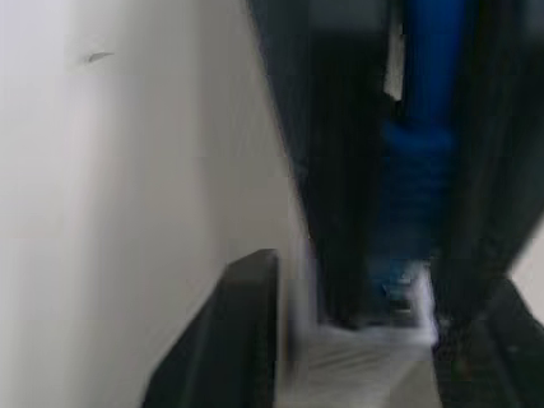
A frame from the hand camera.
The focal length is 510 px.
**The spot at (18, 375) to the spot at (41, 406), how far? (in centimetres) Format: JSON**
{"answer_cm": 0.9}

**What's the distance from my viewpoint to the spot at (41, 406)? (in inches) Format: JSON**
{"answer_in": 4.4}

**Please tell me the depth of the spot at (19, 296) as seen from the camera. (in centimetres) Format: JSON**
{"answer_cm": 12.2}

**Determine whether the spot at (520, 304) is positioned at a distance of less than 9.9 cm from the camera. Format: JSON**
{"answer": true}

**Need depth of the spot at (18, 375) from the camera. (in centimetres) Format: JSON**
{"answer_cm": 11.5}

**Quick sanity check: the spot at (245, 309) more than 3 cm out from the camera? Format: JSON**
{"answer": true}

